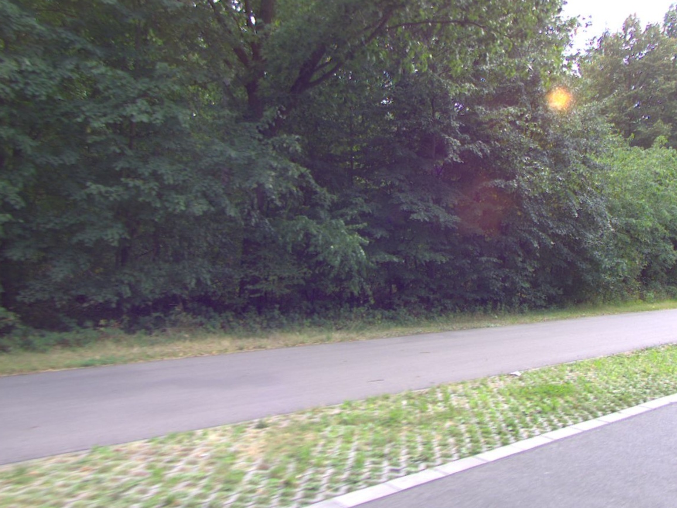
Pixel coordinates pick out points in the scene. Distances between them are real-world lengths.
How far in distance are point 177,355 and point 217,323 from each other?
293 cm

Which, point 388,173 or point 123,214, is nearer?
point 123,214

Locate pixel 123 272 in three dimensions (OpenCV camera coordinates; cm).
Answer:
(-407, 35, 1095)

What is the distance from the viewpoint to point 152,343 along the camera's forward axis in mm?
10030

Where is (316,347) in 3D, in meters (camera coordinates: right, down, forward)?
(-0.38, 1.54, 9.97)

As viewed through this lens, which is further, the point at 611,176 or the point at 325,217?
the point at 611,176

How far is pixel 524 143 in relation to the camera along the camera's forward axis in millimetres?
16831

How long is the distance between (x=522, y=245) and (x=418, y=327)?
6.28m

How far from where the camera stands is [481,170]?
1871cm

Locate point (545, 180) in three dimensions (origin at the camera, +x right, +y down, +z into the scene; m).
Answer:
(5.30, -1.80, 15.00)

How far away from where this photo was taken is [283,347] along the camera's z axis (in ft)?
32.2

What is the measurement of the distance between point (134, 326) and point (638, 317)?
13.2m

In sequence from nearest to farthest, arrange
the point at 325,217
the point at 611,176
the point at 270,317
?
the point at 270,317, the point at 325,217, the point at 611,176

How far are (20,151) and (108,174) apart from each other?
5.40 ft

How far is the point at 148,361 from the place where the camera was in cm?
831

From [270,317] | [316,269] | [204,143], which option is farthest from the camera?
[316,269]

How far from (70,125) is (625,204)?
60.2 ft

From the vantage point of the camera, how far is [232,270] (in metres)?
14.5

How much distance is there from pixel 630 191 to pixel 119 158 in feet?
58.5

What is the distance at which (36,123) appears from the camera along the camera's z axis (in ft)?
37.1

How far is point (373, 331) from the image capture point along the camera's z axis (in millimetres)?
12014

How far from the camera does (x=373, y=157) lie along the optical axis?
60.6 feet

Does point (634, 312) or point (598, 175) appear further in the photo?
point (598, 175)
